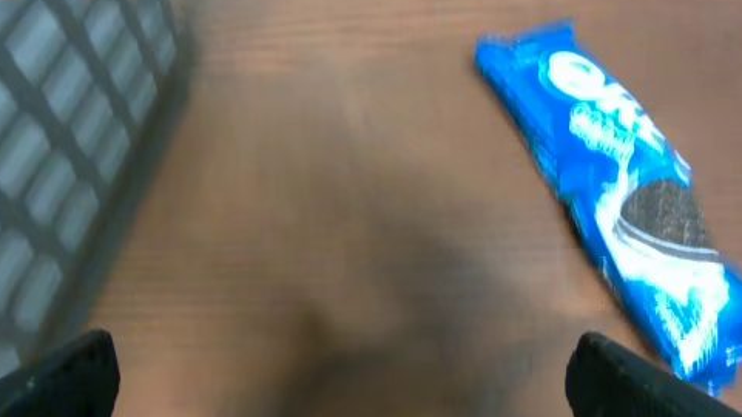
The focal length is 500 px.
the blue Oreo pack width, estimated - 2 in
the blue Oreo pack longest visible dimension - 7 in
